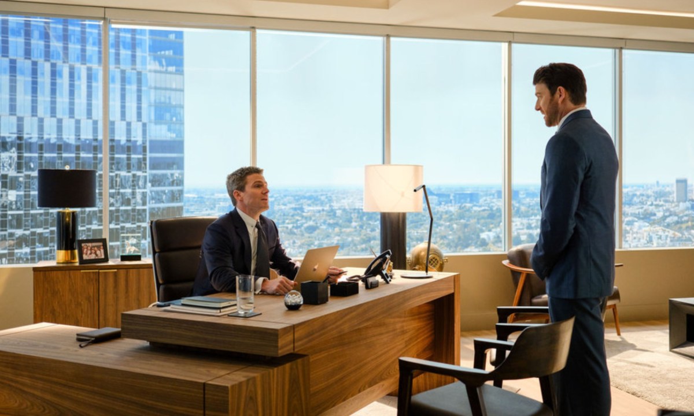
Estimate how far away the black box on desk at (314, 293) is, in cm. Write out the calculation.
Edge pixels: (300, 293), (329, 293)
Actual size across the line of sight: about 12.2 cm
Size in pixels = 329 - 300 = 29 px
Focal length: about 620 px
Depth = focal length * actual size / size in pixels = 620 * 12.2 / 29 = 260.8 cm
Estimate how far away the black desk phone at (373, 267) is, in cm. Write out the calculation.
Edge pixels: (350, 280), (389, 249)
Actual size across the line of sight: about 26.2 cm
Size in pixels = sqrt((389 - 350)^2 + (280 - 249)^2) = 50 px
Depth = focal length * actual size / size in pixels = 620 * 26.2 / 50 = 324.9 cm
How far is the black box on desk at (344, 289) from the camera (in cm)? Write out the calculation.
Edge pixels: (329, 289), (359, 288)
Actual size across the line of sight: about 13.5 cm
Size in pixels = sqrt((359 - 329)^2 + (289 - 288)^2) = 30 px
Depth = focal length * actual size / size in pixels = 620 * 13.5 / 30 = 279.0 cm
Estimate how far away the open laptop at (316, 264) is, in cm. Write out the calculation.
Edge pixels: (295, 281), (338, 246)
Actual size across the line of sight: about 25.9 cm
Size in pixels = sqrt((338 - 295)^2 + (281 - 246)^2) = 55 px
Depth = focal length * actual size / size in pixels = 620 * 25.9 / 55 = 292.0 cm
